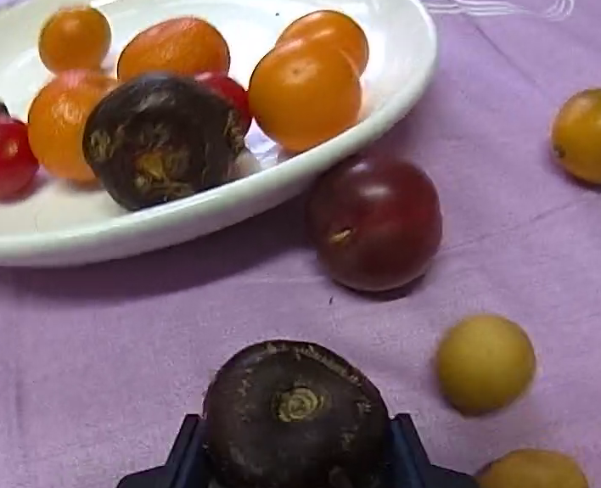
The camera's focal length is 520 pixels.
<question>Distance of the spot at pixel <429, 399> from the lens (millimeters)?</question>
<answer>130 millimeters</answer>
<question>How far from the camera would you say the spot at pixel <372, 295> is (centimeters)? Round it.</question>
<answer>15 centimeters</answer>
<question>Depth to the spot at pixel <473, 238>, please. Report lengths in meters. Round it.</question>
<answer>0.17 meters</answer>
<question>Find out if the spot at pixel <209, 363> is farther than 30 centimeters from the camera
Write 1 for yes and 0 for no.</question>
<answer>0</answer>
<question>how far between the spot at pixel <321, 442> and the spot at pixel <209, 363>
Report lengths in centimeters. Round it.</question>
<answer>5 centimeters</answer>
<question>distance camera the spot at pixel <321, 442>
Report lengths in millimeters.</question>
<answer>102 millimeters</answer>
